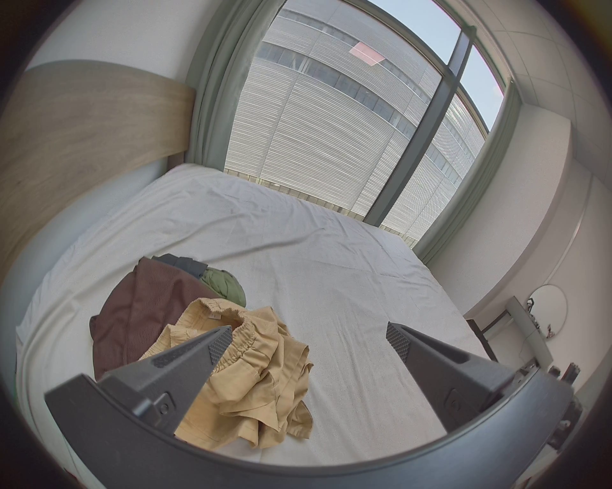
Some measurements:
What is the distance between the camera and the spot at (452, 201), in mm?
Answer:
1344 millimetres.
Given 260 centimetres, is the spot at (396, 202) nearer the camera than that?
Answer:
Yes.
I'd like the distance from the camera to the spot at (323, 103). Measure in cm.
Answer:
92.7 centimetres.
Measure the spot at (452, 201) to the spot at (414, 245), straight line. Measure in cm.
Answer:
67.0 centimetres.
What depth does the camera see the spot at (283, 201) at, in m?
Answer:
0.985 metres.
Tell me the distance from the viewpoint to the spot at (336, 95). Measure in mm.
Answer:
898 millimetres.
